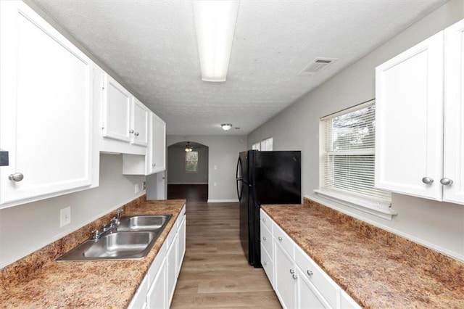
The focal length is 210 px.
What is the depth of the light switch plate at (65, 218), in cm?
143.7
